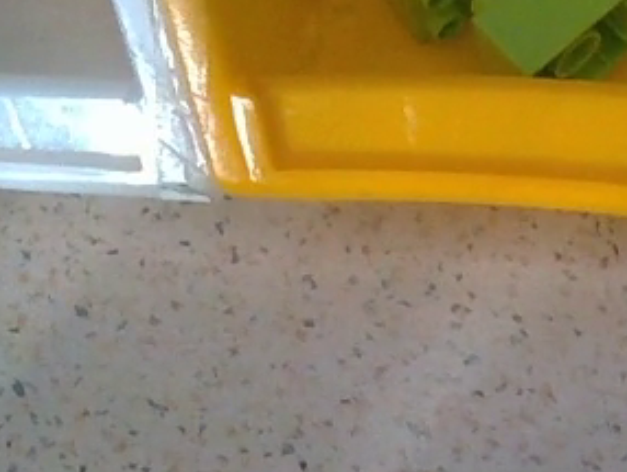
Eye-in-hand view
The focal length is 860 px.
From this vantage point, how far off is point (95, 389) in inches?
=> about 9.2in
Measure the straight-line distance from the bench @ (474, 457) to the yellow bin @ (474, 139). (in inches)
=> about 3.0in
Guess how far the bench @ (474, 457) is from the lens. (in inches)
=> about 7.8in
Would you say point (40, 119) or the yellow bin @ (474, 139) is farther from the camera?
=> point (40, 119)
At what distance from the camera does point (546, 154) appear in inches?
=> about 6.8in
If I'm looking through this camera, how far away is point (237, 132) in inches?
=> about 7.4in
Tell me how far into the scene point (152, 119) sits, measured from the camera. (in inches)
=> about 7.7in
